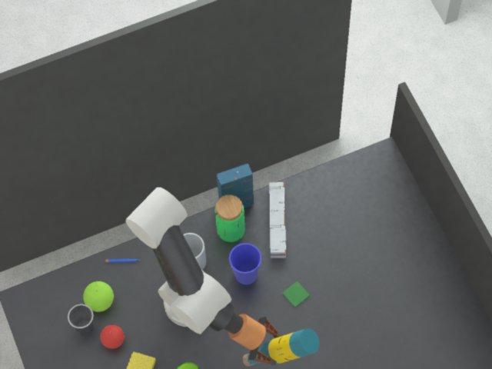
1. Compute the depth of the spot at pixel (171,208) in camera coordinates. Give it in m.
2.90 metres.
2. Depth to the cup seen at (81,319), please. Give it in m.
3.33 metres.
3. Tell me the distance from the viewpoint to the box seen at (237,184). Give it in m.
3.31 metres.
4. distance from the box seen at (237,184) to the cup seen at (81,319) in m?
0.54 metres.
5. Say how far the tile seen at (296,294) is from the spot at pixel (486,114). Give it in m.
1.24 metres.
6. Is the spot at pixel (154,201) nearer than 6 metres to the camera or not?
Yes.
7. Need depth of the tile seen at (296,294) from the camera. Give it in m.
3.35 metres.
